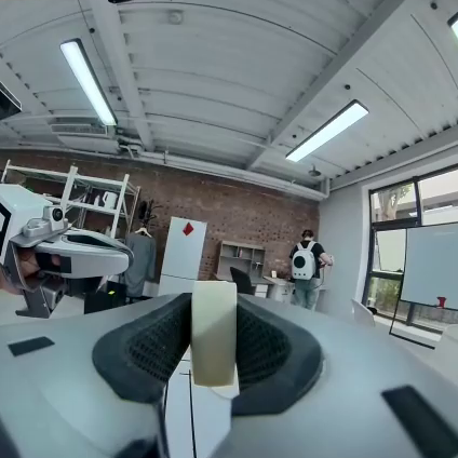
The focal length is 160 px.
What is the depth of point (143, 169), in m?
2.996
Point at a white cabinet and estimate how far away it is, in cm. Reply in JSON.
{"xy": [185, 252], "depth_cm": 231.0}
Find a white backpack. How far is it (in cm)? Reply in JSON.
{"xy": [302, 259], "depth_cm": 215.2}
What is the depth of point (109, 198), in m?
2.312
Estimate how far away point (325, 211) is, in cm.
319.5
